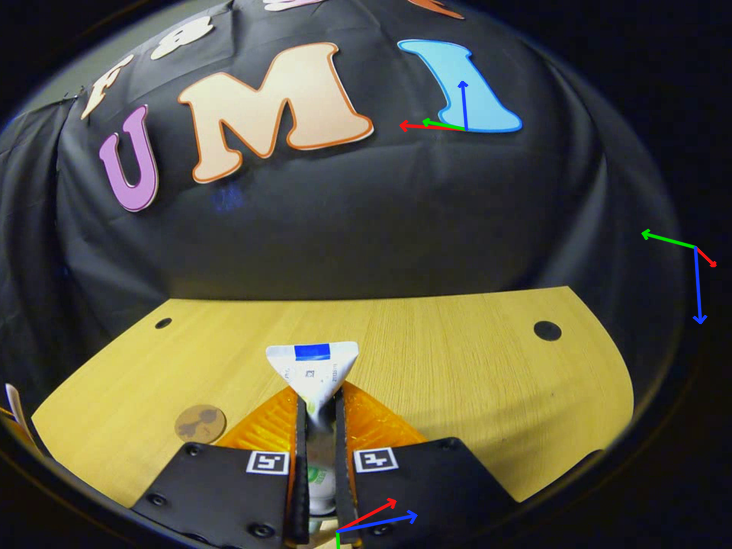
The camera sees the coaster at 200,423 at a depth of 21 cm.
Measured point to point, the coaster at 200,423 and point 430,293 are 48 cm apart.
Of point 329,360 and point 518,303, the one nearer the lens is point 329,360.
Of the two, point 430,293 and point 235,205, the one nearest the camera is point 235,205.
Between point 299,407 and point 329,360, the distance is 3 cm.
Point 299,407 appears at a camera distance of 10 cm.
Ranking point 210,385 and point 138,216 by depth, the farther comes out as point 138,216.
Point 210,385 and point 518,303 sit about 57 cm from each other.
